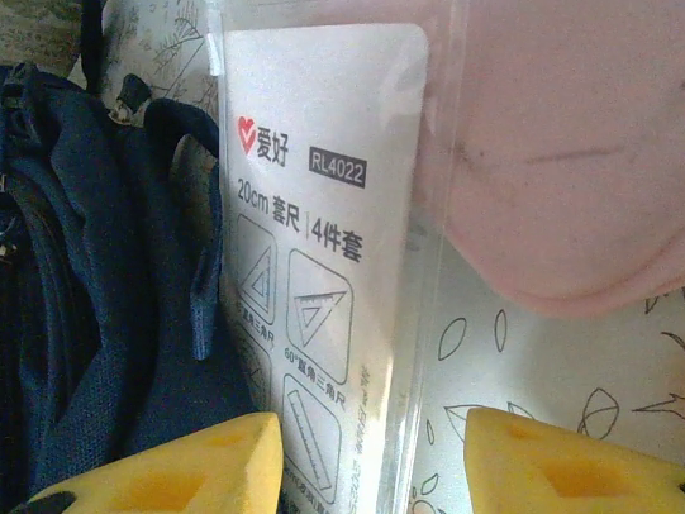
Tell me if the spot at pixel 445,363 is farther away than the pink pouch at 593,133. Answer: yes
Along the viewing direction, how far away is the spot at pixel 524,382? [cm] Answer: around 9.8 cm
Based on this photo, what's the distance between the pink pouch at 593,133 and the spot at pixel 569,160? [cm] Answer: around 0.6 cm
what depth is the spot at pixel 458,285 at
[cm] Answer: around 11.0 cm
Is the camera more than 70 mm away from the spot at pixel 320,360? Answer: yes
